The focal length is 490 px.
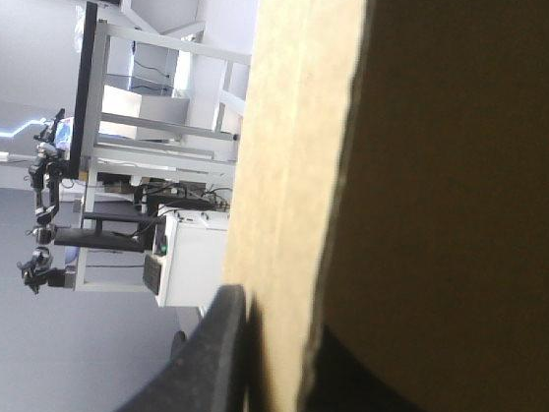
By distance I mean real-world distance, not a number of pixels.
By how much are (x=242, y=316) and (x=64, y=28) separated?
3.065m

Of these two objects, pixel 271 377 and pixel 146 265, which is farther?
pixel 146 265

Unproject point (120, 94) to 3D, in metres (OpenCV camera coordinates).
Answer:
(-0.848, -0.614, 2.639)

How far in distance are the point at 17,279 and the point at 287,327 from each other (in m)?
2.539

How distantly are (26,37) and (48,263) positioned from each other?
60.81 inches

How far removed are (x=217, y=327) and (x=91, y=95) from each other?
1523 millimetres

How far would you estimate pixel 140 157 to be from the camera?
1.713 meters

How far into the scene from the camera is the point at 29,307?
215.4 centimetres

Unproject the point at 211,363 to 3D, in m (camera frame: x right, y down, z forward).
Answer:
(-0.011, 0.026, 0.082)

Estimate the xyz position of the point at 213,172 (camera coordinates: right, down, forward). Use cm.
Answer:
(-23.8, -13.2, 190.2)

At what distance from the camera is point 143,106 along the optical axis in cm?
266.4

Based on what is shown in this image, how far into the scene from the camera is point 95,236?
1660 mm

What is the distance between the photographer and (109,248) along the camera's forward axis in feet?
5.473

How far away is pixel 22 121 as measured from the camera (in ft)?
9.118

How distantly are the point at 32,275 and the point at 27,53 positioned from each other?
152.9 centimetres

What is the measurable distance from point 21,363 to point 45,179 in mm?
774

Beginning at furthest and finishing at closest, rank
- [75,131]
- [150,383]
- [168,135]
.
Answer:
[168,135] > [75,131] > [150,383]

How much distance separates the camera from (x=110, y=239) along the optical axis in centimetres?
167.4

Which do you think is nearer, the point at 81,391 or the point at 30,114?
the point at 81,391

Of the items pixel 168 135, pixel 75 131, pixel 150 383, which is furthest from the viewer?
pixel 168 135

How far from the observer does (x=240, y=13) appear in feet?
6.810

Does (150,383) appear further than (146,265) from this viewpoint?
No

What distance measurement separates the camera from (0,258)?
2374mm
